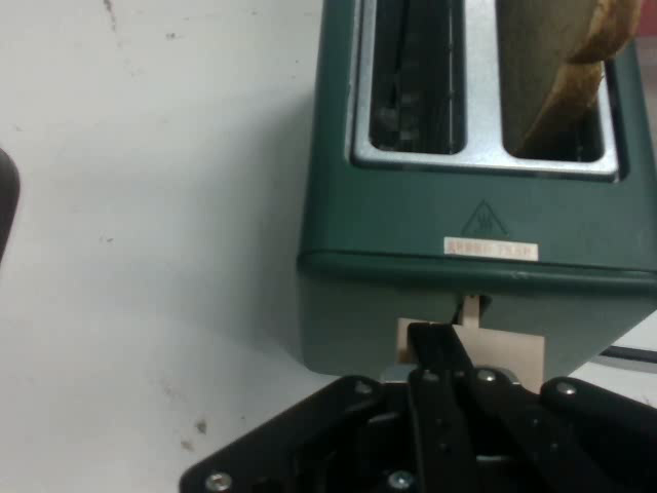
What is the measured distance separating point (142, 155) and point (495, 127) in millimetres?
263

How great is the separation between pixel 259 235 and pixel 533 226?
210 mm

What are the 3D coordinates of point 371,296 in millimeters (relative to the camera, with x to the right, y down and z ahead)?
(15, 18, 219)

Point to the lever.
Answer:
[511,354]

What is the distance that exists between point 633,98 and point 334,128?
11.3 cm

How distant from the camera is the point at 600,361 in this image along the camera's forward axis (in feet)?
1.162

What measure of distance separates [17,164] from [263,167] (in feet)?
0.526

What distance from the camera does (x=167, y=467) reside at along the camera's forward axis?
1.080ft

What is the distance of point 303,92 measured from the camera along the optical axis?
435mm

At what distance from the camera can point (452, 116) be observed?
25.1 cm

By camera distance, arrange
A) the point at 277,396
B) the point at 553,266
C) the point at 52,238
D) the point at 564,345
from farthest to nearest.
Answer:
the point at 52,238
the point at 277,396
the point at 564,345
the point at 553,266

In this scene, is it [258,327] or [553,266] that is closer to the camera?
[553,266]

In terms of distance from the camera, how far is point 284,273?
376mm

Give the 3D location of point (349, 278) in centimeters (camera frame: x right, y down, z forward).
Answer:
(0.7, 1.1, 20.9)

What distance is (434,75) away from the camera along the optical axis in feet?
0.994

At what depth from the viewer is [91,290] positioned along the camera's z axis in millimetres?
373

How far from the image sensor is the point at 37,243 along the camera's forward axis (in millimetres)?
386

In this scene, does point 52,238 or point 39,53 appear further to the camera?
point 39,53
